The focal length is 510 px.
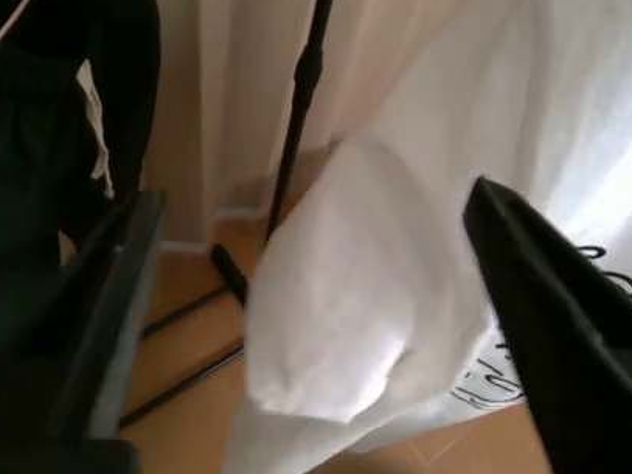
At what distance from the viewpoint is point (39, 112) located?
33.2 centimetres

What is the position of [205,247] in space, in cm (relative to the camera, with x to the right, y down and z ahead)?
(-29.6, 2.8, 132.9)

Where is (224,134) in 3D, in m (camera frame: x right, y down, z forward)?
(-0.188, -0.211, 1.014)

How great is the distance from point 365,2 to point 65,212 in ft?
2.282

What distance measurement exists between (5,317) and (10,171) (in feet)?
0.470

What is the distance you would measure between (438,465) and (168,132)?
932mm

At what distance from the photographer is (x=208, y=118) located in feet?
3.114

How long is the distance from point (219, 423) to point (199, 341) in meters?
0.203

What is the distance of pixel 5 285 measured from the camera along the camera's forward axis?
15.63 inches

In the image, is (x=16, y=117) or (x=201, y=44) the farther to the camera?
(x=201, y=44)

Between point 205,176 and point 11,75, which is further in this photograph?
point 205,176

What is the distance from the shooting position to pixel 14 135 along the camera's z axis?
32.3cm

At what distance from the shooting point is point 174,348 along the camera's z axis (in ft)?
3.939

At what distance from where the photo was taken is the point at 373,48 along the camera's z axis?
1.037 metres

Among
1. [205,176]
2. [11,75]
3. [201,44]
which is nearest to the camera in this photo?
[11,75]

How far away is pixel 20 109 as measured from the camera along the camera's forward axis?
1.040 feet

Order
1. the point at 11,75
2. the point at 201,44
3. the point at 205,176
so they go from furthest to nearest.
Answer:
the point at 205,176 > the point at 201,44 > the point at 11,75

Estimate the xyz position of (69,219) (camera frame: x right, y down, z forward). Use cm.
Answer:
(-24.5, -1.7, 48.2)

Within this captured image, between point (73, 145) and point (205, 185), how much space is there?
72.0cm

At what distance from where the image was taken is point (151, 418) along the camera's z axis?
43.36 inches

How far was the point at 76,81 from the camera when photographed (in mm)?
368

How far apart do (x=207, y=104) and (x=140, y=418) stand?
2.277ft
